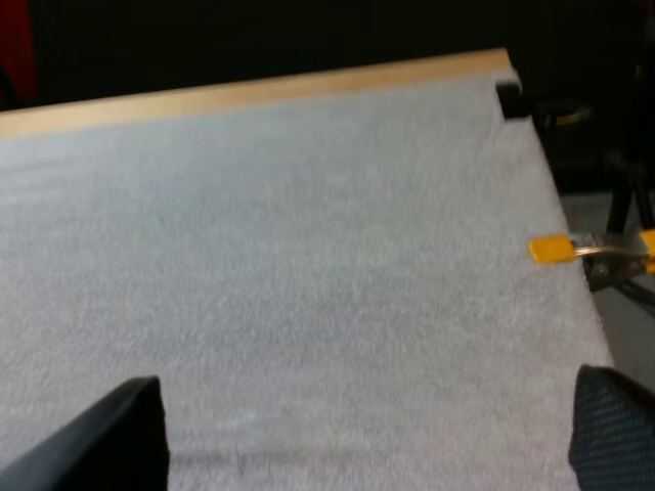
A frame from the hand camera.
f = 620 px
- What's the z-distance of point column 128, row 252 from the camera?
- 58.1 cm.
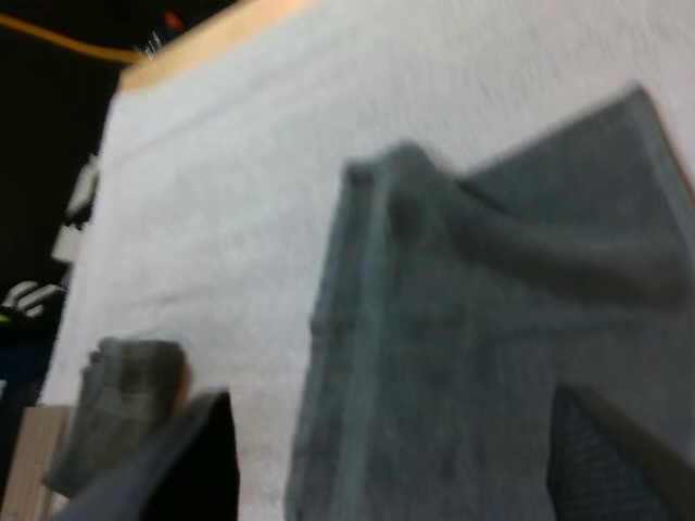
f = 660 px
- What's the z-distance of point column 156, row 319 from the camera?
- 67.3 cm.
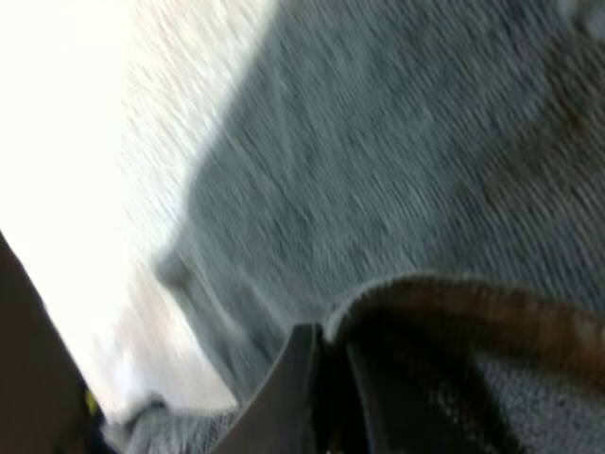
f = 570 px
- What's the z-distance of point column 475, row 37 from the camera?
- 14.1 cm.
